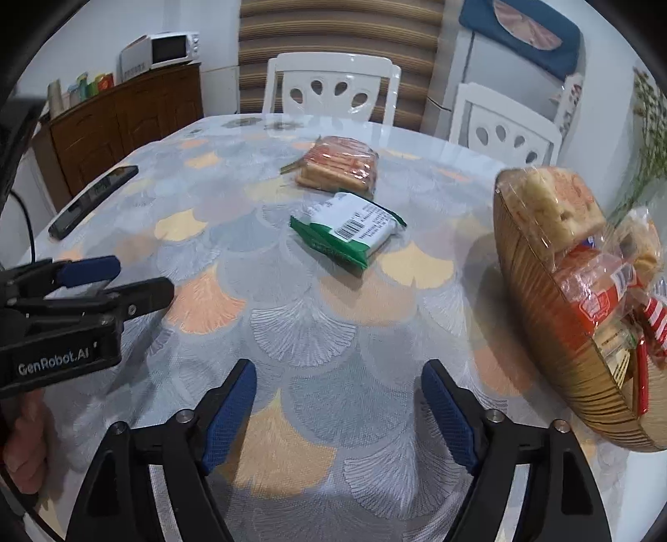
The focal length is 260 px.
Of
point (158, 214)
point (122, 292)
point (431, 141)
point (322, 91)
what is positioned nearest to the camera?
point (122, 292)

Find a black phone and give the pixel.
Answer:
(94,200)

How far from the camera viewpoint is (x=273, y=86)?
526mm

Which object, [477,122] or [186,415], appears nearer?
[186,415]

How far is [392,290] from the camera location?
15.8 cm

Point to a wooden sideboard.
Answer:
(121, 121)

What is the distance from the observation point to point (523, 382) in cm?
12.1

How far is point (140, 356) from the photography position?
113 millimetres

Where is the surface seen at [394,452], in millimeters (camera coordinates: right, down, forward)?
(27, 72, 100)

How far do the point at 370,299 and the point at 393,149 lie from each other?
311mm

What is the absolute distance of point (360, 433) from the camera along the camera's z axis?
0.345 ft

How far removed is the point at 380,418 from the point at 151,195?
0.983 ft

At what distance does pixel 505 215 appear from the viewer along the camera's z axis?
112 mm

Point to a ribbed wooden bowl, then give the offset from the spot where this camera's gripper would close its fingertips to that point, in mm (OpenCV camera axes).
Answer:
(554, 338), offset (103, -16, -41)

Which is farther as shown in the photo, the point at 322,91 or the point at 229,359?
the point at 322,91

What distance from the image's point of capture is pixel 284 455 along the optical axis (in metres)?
0.096

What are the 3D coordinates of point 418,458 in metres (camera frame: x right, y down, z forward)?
(0.039, 0.076, 0.098)

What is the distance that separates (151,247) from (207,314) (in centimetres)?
9.5

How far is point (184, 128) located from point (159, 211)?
1.448ft

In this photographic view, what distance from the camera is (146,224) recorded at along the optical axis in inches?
7.24
